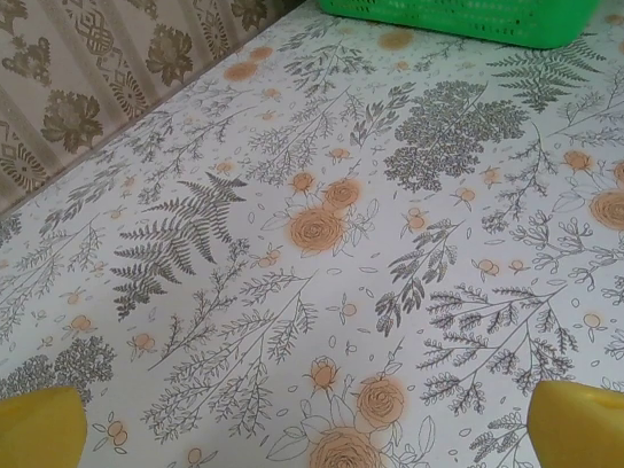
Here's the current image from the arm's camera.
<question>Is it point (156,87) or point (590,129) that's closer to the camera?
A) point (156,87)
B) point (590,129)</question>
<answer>B) point (590,129)</answer>
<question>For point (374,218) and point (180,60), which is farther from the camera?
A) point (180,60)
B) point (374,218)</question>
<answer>A) point (180,60)</answer>
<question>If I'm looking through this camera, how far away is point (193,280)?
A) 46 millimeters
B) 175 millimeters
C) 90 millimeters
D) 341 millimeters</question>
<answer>D) 341 millimeters</answer>
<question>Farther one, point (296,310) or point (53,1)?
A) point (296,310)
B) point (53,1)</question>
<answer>B) point (53,1)</answer>
